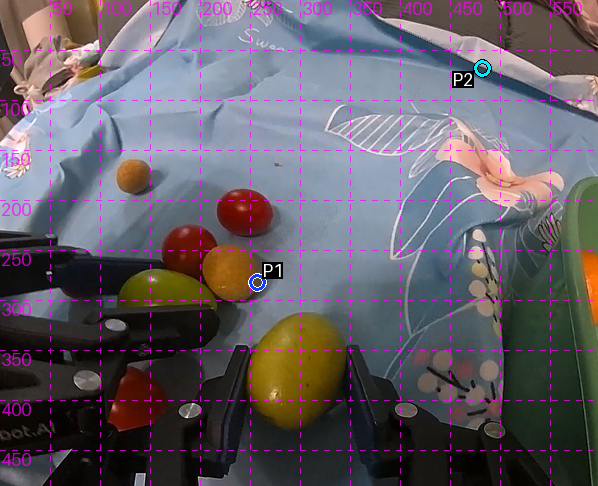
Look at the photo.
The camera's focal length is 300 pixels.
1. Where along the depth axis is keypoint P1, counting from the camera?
13.7 centimetres
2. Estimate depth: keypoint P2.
33.6 centimetres
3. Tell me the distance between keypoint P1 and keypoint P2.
45.3 centimetres
